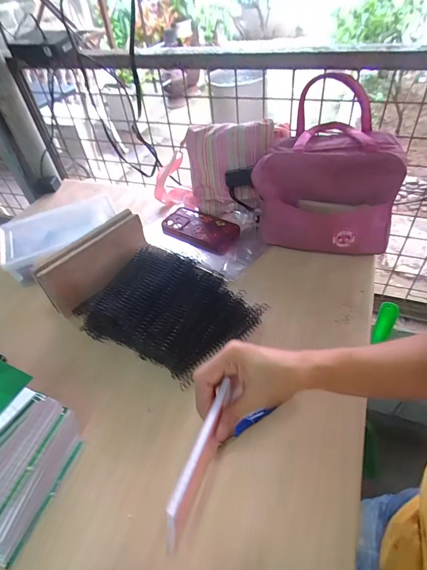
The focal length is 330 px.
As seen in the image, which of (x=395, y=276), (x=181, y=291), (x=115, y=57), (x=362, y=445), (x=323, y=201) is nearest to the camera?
(x=362, y=445)

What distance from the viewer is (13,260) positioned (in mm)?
622

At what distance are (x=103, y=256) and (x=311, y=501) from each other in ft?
1.551

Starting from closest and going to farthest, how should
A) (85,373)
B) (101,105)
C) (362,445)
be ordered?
1. (362,445)
2. (85,373)
3. (101,105)

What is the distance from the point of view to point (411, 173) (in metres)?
0.689

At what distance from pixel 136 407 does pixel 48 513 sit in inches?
5.72

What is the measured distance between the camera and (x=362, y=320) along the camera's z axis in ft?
1.719

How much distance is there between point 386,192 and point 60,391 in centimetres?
61.4

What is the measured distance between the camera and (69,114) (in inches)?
33.80

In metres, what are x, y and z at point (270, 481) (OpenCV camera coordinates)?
(0.071, 0.245, 0.416)

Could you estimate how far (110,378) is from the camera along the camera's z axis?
479 millimetres

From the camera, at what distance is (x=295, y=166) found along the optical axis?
578 millimetres

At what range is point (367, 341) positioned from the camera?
0.528 metres

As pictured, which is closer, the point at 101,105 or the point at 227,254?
the point at 227,254

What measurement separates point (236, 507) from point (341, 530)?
0.123 meters

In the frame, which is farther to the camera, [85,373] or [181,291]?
[181,291]

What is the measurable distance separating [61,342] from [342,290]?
475mm

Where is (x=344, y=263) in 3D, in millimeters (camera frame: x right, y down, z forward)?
(246, -40, 626)

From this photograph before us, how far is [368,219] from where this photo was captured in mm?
577

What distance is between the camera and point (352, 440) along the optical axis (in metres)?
0.417

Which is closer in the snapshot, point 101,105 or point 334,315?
point 334,315

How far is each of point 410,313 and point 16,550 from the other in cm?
98.1

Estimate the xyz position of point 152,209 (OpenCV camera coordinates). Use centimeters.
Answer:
(-15.3, -18.6, 82.9)
